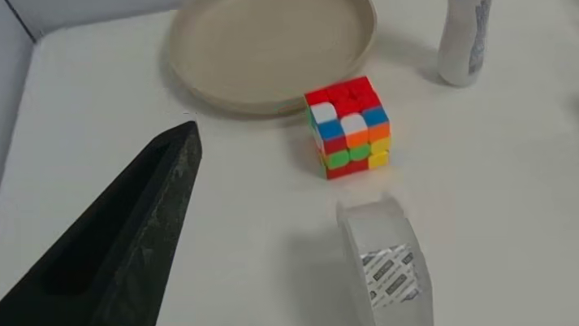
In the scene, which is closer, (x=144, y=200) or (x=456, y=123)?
(x=144, y=200)

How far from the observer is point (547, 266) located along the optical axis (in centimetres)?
37.2

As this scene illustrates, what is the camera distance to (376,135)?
1.353ft

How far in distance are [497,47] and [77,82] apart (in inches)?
17.20

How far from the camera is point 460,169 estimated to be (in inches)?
17.05

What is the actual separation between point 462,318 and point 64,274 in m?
0.333

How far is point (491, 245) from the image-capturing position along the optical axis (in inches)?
15.30

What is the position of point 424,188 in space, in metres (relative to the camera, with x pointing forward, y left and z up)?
(0.428, -0.113, -0.021)

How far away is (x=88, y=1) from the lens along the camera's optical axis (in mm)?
611

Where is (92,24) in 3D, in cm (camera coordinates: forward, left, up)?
(63.0, 22.5, 16.0)

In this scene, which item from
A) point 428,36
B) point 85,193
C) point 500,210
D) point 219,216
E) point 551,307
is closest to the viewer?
point 551,307

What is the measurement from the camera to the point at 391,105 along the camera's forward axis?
0.487m

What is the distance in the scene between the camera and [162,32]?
23.64 inches

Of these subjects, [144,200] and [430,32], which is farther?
[430,32]

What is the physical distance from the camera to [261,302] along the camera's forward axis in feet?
1.297

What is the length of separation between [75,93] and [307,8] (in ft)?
0.848

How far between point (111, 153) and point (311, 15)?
0.250 m
